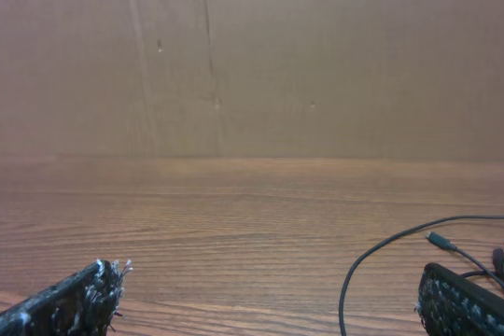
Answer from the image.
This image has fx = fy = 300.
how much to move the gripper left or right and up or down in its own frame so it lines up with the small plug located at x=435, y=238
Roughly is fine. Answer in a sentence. Go 20 centimetres right and 17 centimetres down.
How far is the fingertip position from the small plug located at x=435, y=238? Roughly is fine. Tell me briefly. 36 centimetres.
